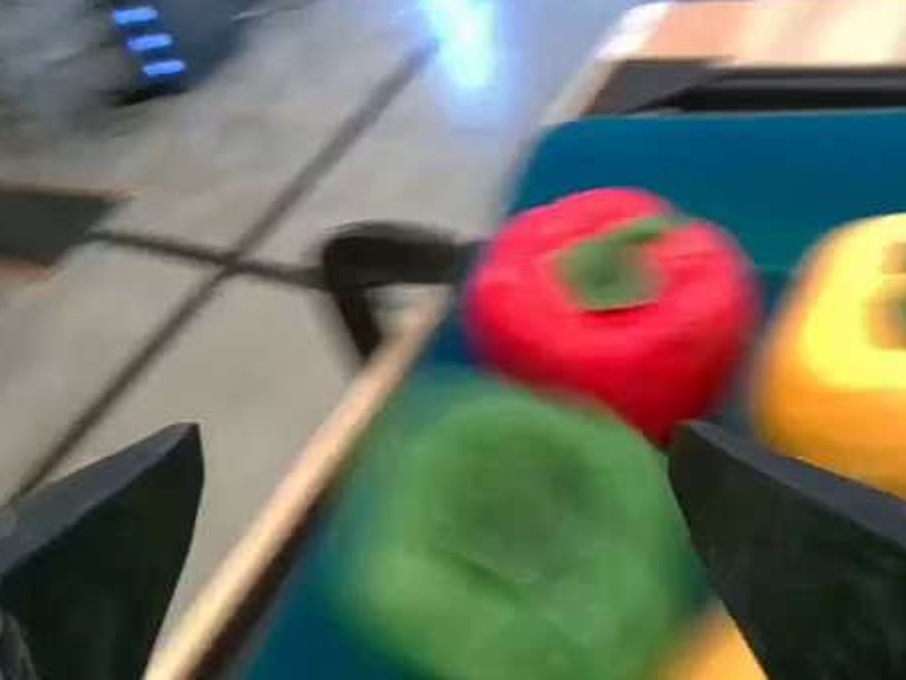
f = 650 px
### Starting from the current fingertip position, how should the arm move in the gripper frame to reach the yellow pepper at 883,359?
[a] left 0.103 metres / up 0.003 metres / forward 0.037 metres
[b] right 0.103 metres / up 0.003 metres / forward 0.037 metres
[b]

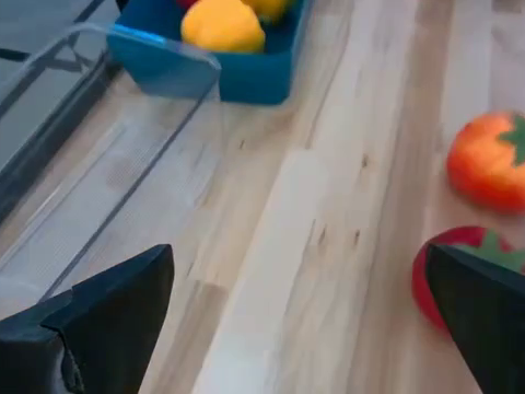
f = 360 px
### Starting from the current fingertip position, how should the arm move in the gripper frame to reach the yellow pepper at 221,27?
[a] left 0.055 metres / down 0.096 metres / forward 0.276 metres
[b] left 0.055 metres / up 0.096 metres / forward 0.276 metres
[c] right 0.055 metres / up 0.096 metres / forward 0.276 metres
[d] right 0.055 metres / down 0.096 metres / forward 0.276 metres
[b]

